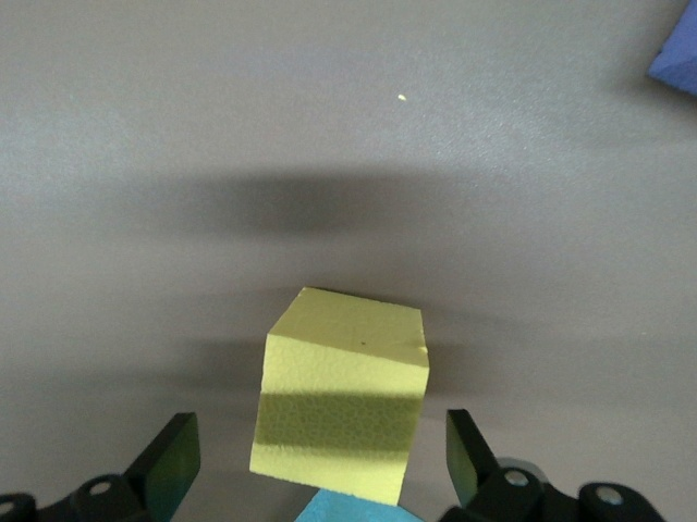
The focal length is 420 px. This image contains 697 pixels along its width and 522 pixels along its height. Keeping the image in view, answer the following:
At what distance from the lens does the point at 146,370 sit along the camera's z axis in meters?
0.233

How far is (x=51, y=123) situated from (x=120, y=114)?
1.46 inches

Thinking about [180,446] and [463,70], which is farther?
[463,70]

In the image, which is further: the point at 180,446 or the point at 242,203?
the point at 242,203

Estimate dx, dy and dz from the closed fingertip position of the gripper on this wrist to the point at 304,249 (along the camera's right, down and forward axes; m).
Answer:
(-0.012, -0.066, 0.044)

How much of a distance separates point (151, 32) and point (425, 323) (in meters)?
0.189

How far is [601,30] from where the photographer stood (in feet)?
0.566

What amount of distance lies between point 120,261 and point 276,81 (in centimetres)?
12.3

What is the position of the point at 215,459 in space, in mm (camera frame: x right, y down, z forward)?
(-78, 113, 241)

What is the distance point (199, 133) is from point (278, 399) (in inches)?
5.09

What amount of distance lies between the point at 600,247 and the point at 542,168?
0.150 feet

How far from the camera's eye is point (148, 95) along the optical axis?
199 millimetres

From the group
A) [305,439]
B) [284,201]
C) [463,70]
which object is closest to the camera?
[305,439]

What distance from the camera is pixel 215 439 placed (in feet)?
0.781

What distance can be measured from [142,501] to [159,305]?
13.0 centimetres

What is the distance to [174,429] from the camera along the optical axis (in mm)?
134

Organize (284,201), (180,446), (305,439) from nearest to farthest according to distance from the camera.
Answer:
(180,446) < (305,439) < (284,201)

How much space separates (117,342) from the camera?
0.231 m

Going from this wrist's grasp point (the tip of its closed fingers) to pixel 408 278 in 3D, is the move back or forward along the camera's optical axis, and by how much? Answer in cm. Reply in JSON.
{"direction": "forward", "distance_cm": 4.2}

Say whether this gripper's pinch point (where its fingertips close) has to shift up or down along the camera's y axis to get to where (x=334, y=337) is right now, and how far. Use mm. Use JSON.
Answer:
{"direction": "up", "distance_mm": 31}

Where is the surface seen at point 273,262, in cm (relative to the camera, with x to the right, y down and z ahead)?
(-3.9, 0.0, 21.1)

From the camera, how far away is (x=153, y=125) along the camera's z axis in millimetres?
202

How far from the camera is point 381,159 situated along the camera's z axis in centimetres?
19.4

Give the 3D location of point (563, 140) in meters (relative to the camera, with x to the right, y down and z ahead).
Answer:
(0.093, -0.054, 0.184)

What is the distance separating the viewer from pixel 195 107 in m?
0.198

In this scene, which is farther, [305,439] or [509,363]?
[509,363]

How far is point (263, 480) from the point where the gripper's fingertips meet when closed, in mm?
108
